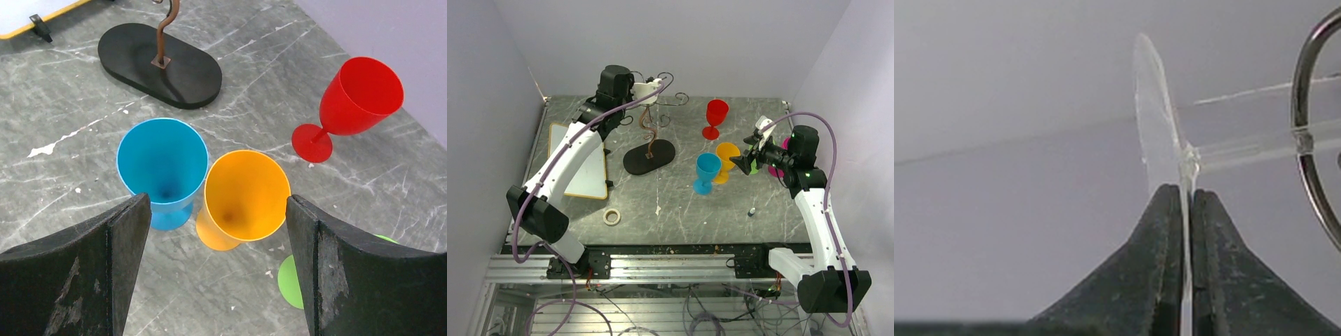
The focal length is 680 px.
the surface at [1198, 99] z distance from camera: 678 mm
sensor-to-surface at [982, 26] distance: 521 mm
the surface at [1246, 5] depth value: 587 mm
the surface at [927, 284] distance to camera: 556 mm
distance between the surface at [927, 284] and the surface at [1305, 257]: 314 mm
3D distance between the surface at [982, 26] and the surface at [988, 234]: 173 mm
